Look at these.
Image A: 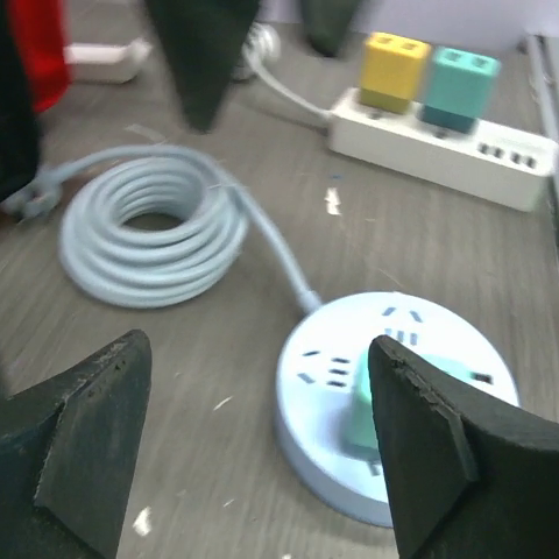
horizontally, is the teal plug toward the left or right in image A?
right
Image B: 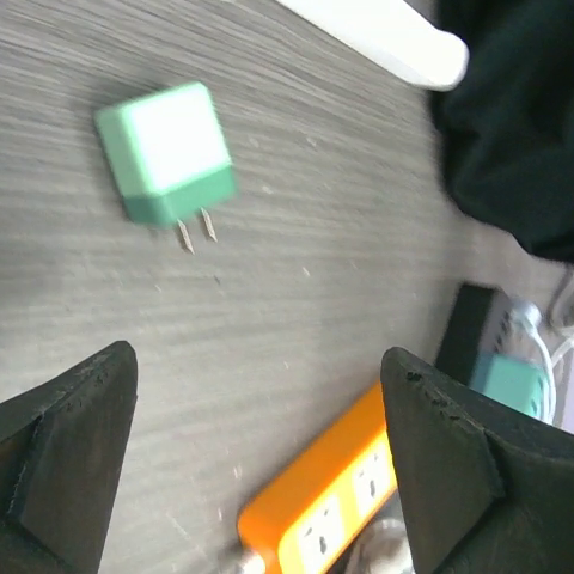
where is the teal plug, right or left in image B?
left
